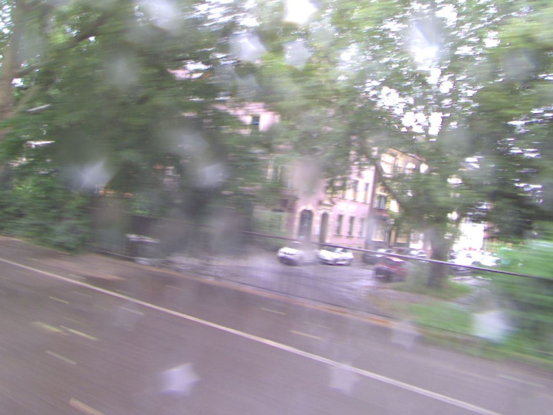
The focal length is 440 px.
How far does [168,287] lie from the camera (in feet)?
29.6

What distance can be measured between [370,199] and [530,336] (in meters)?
43.5

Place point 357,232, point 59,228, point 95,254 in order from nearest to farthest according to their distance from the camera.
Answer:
point 95,254 → point 59,228 → point 357,232

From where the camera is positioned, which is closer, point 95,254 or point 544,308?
point 544,308

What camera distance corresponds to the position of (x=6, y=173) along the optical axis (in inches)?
424

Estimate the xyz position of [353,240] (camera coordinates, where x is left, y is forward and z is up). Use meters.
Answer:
(-8.10, 46.59, -3.36)

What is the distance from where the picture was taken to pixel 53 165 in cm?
1079

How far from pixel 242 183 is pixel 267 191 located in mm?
1470

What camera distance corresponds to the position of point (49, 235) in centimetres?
1104

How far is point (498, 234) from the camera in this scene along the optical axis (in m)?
16.5

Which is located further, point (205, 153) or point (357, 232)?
point (357, 232)

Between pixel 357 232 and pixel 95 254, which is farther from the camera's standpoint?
pixel 357 232

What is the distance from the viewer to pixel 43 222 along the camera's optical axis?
10739 mm

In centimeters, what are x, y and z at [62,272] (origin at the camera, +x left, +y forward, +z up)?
(376, 774, -111)

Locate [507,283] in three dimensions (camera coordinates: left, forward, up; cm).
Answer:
(-314, 604, -99)

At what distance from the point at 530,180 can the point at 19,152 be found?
16337 millimetres

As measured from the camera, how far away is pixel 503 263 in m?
6.43

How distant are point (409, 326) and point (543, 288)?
11.8 metres

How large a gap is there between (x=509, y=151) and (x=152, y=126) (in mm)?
14397

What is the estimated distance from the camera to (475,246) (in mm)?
77142

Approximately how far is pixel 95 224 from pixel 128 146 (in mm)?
2253

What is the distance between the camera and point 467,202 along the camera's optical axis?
13.8 m

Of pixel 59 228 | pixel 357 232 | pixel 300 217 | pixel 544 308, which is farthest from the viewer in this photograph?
pixel 357 232
